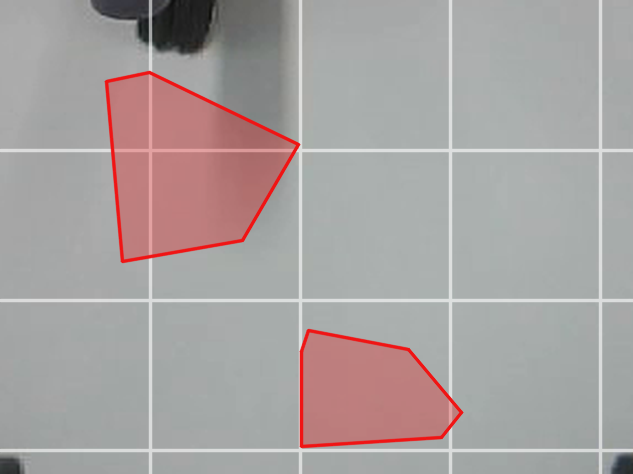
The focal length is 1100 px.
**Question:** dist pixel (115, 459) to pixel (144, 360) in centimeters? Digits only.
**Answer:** 4.2

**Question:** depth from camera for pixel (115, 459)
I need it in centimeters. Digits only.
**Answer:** 38.2

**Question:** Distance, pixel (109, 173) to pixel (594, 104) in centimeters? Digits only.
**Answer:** 22.6

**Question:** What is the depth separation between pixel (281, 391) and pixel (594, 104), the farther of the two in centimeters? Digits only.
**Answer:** 11.3

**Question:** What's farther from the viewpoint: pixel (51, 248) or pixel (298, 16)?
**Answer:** pixel (298, 16)

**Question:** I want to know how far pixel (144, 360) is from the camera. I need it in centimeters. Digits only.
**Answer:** 41.0

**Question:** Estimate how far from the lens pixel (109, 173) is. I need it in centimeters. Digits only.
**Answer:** 47.0

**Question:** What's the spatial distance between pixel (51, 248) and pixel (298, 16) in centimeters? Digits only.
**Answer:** 18.2

